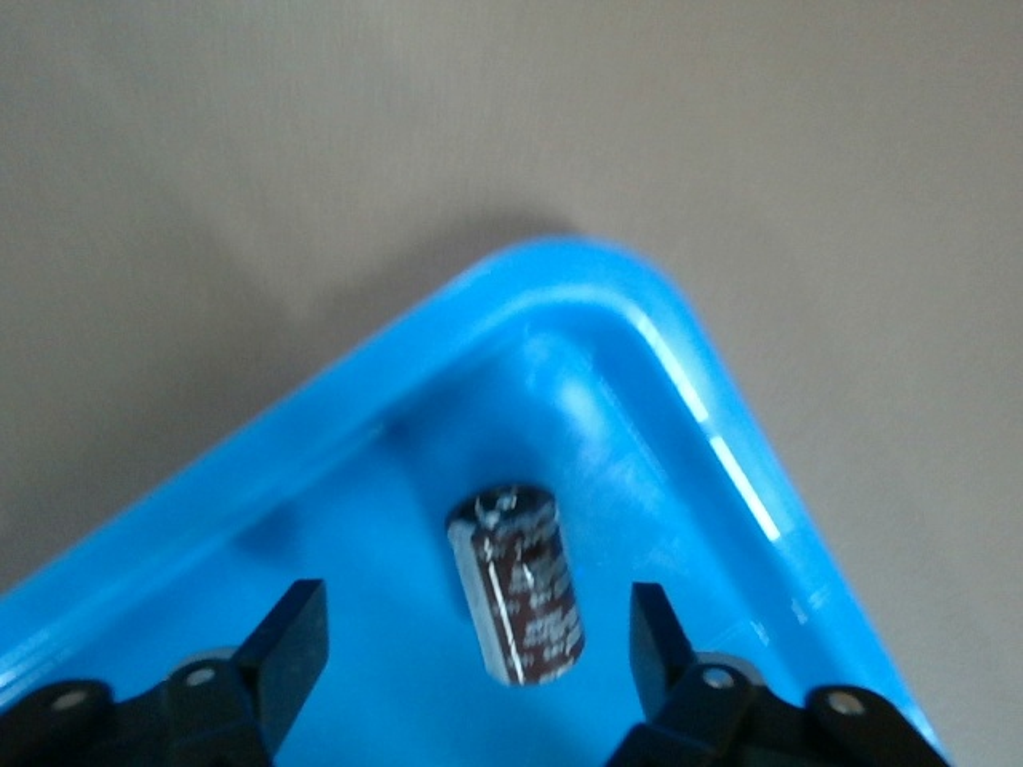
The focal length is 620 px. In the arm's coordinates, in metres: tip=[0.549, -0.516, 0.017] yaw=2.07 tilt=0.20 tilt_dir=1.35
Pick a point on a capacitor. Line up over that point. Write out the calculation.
Capacitor: at (520, 585)
Going straight down, the gripper lands at: (477, 624)
Offset right in the picture ~ 0.011 m
Offset up in the picture ~ 0.013 m
Picture right, in the arm's axes = (cos(yaw), sin(yaw)) = (cos(2.07), sin(2.07)) = (-0.479, 0.878)
Picture up, in the arm's axes = (-sin(yaw), cos(yaw)) = (-0.878, -0.479)
Move = offset right * picture right + offset up * picture up = 0.011 * (-0.479, 0.878) + 0.013 * (-0.878, -0.479) = (-0.017, 0.003) m
New position = tip + move = (0.549, -0.516) + (-0.017, 0.003) = (0.532, -0.513) m
Length of the move = sqrt((-0.017)**2 + 0.003**2) = 0.017 m
Lined up before moving (within 0.02 m)? 0.017 < 0.02, so yes
